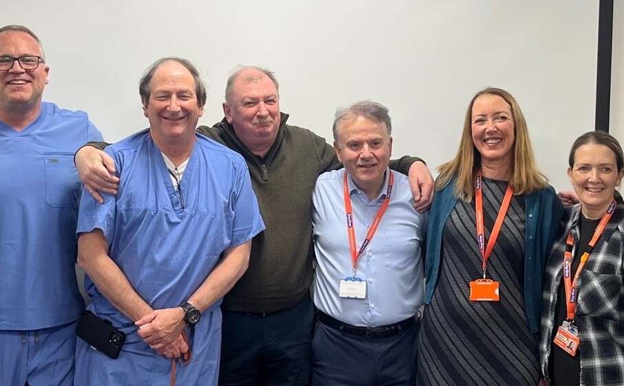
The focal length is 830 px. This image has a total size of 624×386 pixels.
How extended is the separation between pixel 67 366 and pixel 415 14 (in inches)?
74.2

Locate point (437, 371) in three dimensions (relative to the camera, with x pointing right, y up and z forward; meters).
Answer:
(0.41, -0.58, 2.69)

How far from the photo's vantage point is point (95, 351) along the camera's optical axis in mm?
2612

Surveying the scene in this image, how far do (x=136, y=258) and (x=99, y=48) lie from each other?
104 centimetres

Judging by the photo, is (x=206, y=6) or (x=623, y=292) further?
(x=206, y=6)

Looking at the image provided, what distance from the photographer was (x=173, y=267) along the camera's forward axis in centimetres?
257

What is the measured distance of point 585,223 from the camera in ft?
8.41

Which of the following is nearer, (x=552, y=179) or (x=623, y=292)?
(x=623, y=292)

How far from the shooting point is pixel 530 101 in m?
3.43

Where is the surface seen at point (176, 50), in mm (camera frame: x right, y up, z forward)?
(-524, 549, 3266)

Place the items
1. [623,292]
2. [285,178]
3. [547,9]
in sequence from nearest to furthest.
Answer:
[623,292] → [285,178] → [547,9]

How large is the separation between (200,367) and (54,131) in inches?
36.7

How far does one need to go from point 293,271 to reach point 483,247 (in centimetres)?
65

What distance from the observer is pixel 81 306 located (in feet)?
9.22

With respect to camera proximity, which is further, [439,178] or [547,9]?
[547,9]

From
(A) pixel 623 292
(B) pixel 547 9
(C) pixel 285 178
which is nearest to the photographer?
(A) pixel 623 292

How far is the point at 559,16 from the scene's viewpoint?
3433mm

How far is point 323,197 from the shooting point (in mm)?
2871

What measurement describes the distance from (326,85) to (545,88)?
90 cm

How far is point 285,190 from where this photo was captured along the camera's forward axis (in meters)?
2.89

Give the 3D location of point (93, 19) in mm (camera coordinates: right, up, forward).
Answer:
(-830, 655, 3218)

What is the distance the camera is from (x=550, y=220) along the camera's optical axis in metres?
2.65

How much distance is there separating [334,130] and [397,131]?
47cm
